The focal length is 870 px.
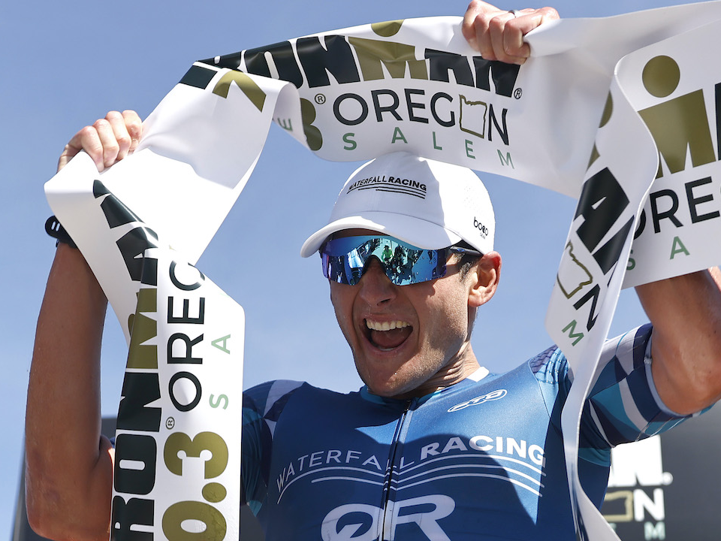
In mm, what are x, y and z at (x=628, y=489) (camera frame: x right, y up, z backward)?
(2110, -1721, -6803)

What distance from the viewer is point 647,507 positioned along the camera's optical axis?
6705 mm

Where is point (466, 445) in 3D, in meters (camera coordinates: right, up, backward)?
(0.35, -0.57, -2.84)

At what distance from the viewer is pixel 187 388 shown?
2.60m

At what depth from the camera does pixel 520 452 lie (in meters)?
2.80

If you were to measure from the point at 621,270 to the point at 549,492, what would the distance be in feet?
2.72

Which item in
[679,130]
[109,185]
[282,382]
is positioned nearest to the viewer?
[679,130]

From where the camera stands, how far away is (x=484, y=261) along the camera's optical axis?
11.6 feet

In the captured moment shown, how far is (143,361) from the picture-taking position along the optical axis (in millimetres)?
2652

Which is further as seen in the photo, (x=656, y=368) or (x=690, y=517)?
(x=690, y=517)

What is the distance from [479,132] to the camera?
316 cm

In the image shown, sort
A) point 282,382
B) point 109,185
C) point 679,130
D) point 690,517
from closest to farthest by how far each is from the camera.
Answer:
point 679,130, point 109,185, point 282,382, point 690,517

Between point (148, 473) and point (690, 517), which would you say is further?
point (690, 517)

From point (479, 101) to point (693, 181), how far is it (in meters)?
0.96

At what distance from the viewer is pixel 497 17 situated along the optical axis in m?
2.95

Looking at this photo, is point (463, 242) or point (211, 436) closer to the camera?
point (211, 436)

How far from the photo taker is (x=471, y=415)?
116 inches

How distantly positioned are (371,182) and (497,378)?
90 centimetres

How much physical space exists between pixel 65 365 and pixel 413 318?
1.22 meters

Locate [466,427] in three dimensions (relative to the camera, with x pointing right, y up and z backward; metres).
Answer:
(0.35, -0.52, -2.90)

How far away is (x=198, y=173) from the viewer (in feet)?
10.4

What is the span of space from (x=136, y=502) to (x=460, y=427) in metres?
1.06

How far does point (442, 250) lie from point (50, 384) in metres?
1.44
